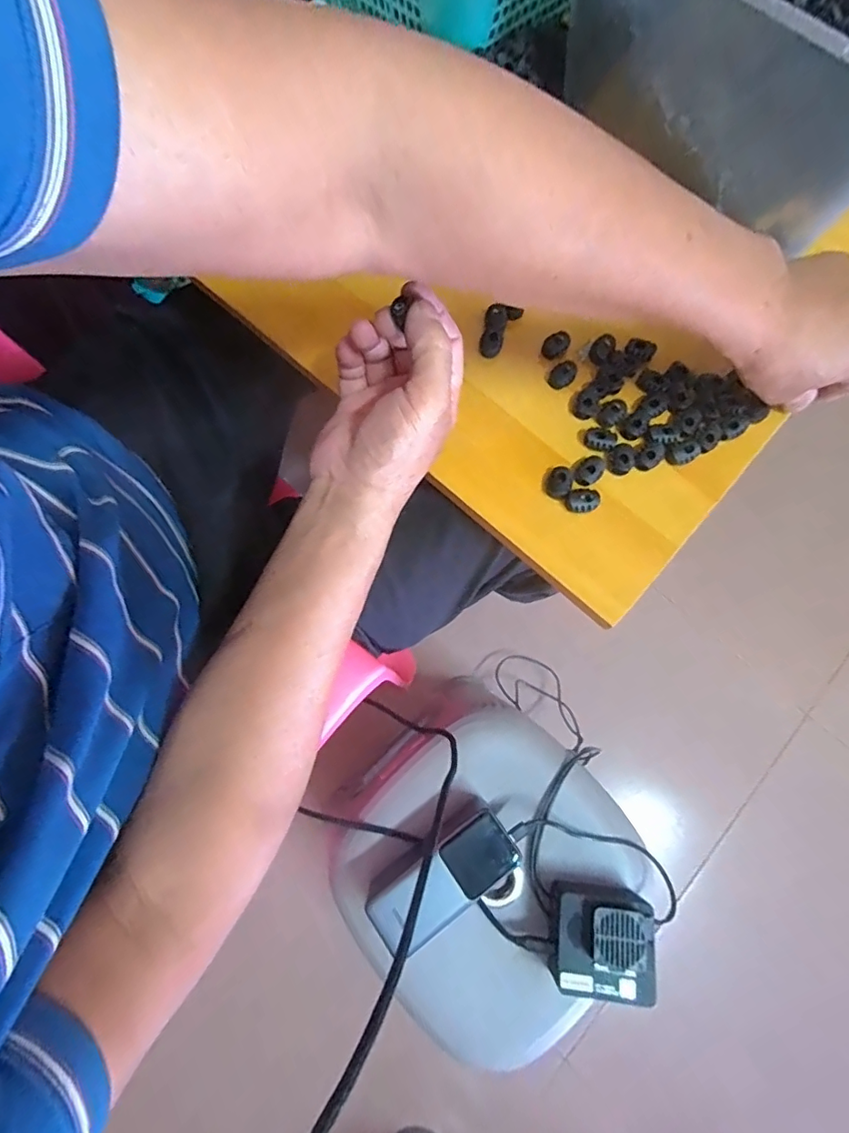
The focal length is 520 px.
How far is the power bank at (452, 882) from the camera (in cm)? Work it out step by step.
Edges: (380, 937), (508, 832)
True span: about 14.2 cm
Apparent span = sqrt((508 - 380)^2 + (937 - 832)^2) = 166 px
Depth = focal length * true span / apparent span = 520 * 14.2 / 166 = 44.5 cm
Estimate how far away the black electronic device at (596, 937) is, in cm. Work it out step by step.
Edges: (602, 886), (602, 1001)
True span: about 9.8 cm
Apparent span = 1001 - 886 = 115 px
Depth = focal length * true span / apparent span = 520 * 9.8 / 115 = 44.3 cm
